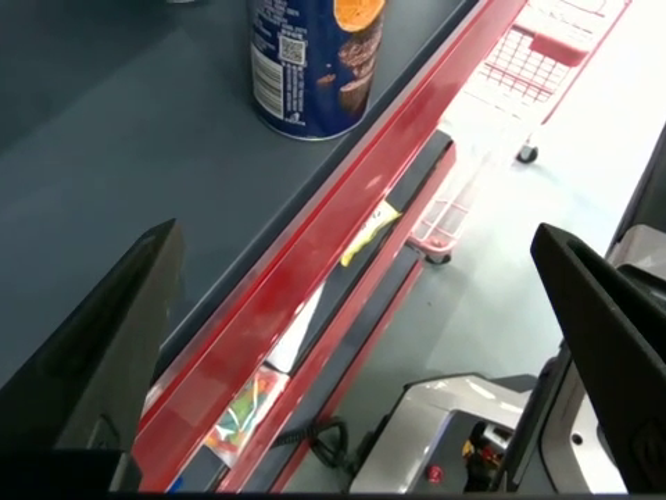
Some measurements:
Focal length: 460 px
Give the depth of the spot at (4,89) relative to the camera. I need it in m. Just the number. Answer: 0.253
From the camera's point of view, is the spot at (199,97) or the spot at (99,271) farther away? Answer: spot at (199,97)
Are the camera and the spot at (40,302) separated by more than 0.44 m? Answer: nope
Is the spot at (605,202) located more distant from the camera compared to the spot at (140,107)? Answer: yep
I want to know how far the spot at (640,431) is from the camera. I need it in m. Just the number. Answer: 0.085
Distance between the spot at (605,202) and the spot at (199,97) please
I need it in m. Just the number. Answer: 1.520
